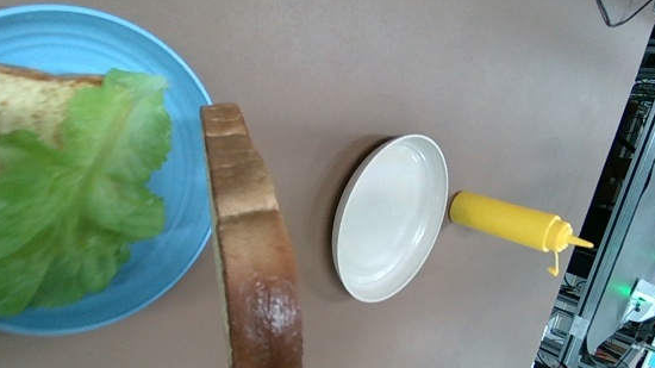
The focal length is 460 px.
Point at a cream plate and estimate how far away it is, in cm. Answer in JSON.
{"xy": [391, 211], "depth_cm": 56.1}
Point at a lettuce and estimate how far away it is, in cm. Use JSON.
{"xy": [62, 216], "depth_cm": 25.8}
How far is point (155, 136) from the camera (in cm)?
27.9
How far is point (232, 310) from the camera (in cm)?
11.5
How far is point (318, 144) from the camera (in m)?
0.446
